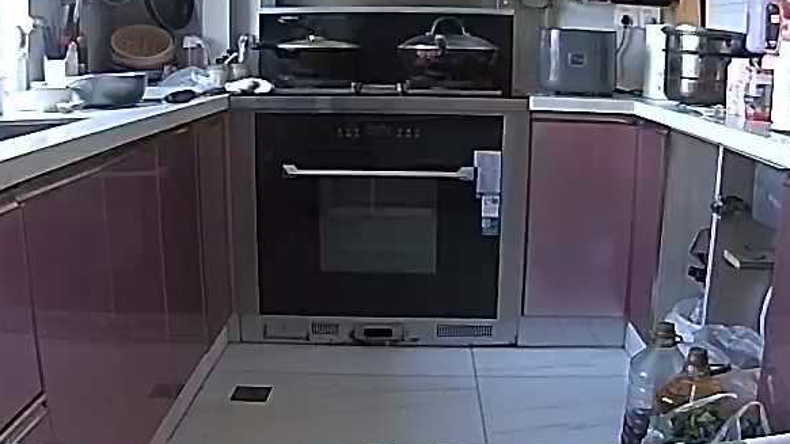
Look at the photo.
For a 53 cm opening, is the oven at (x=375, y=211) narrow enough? no
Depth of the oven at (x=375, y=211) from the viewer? 2.547 m
